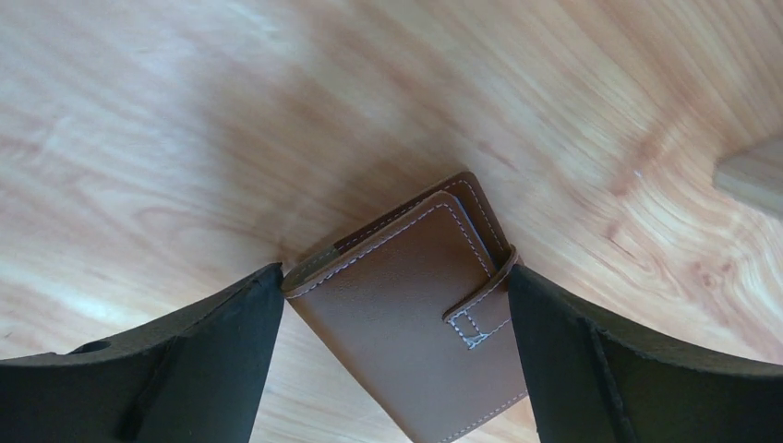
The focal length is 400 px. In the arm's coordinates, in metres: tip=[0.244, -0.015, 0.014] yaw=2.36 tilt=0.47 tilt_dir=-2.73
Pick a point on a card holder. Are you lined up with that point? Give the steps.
Card holder: at (415, 323)
Where the gripper would land: (394, 272)
Gap right in the image ≈ 0.004 m
Gap up in the image ≈ -0.011 m
Image right, in the arm's axes = (cos(yaw), sin(yaw)) = (cos(2.36), sin(2.36)) = (-0.710, 0.704)
Image up, in the arm's axes = (-sin(yaw), cos(yaw)) = (-0.704, -0.710)
Move = gap right × image right + gap up × image up = 0.004 × (-0.710, 0.704) + (-0.011) × (-0.704, -0.710) = (0.005, 0.011) m
Target = tip + move = (0.244, -0.015) + (0.005, 0.011) = (0.249, -0.004) m
Distance to move = √(0.005² + 0.011²) = 0.012 m
Lined up (within 0.02 m)? 0.012 < 0.02, so yes
